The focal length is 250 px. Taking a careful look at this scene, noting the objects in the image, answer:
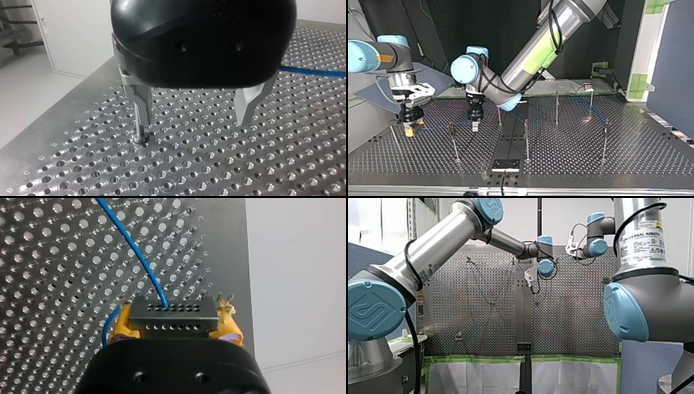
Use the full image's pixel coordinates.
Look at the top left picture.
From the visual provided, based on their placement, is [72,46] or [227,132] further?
[72,46]

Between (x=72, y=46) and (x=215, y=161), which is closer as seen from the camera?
(x=215, y=161)

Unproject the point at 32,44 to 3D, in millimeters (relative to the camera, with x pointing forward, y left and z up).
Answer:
(1826, 1053, 449)

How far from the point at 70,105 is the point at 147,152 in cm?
13.5

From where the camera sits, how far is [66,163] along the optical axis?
251 mm

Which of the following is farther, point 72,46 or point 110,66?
point 72,46

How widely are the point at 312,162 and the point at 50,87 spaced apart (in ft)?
5.325

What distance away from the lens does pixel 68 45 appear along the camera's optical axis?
1.516 m

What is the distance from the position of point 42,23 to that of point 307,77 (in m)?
1.528

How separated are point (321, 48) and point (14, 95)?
63.90 inches

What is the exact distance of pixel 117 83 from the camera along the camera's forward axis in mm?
373

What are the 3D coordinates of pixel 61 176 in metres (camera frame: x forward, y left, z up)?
(0.239, 0.109, -0.068)

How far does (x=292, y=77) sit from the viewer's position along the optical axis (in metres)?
0.398

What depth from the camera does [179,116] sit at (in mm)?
317

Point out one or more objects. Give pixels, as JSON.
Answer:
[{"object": "cable", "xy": [314, 73]}]

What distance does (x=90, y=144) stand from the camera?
27.4 cm

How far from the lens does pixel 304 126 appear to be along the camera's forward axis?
0.306 m

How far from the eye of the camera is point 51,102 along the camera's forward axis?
1462mm
